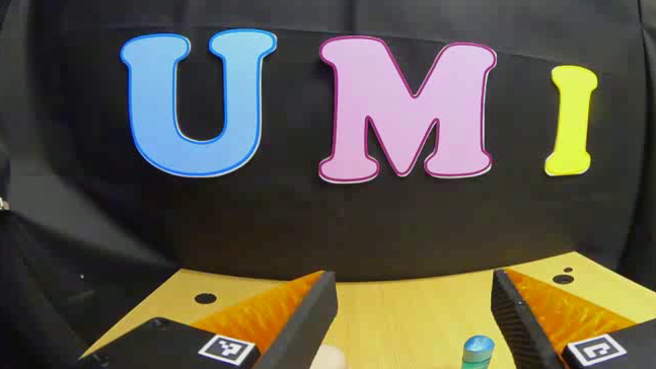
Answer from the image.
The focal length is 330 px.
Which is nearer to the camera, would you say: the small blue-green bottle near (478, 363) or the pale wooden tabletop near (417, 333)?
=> The small blue-green bottle
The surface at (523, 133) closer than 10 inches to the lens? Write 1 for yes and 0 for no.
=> 0
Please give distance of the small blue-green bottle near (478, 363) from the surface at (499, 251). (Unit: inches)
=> 17.4 inches
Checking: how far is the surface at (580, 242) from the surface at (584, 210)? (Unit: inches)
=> 4.5 inches
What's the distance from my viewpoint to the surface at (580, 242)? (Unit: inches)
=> 27.2 inches
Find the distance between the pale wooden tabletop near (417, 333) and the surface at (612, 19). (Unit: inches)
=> 40.9 inches
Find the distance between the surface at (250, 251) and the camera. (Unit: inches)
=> 28.3 inches
